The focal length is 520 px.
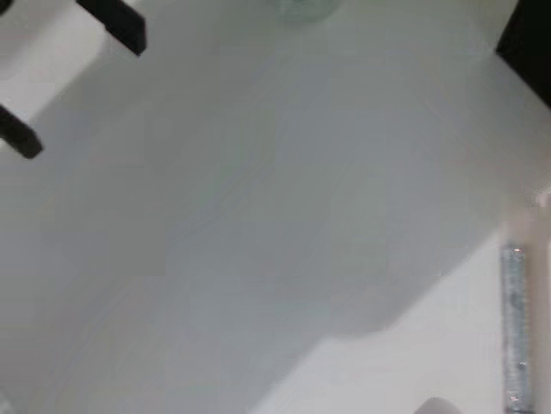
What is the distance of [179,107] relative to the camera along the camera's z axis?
315 mm

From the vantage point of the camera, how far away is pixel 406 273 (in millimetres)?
276

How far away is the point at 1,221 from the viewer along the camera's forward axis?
31.4 cm

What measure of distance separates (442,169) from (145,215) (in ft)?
0.556

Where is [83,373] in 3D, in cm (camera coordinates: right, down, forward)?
(-10.8, 9.0, 28.8)

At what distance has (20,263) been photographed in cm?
30.7

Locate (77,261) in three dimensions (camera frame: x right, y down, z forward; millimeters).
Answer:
(-117, 31, 302)

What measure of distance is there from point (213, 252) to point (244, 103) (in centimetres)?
9.0

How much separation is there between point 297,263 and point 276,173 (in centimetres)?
5.3

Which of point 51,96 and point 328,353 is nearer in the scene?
point 328,353

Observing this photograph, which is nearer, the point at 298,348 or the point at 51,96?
the point at 298,348

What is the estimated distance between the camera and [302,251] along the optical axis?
286 millimetres

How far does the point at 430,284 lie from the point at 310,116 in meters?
0.115

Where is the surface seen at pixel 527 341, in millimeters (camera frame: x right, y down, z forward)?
(122, 66, 262)

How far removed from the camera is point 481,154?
285 millimetres

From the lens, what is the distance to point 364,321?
27.4 cm

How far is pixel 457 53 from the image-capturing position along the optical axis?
0.300m

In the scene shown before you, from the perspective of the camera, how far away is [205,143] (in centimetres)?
30.8

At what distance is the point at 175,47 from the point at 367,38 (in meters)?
0.117

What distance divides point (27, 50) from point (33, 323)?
0.173 m

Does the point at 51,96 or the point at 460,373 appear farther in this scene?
the point at 51,96
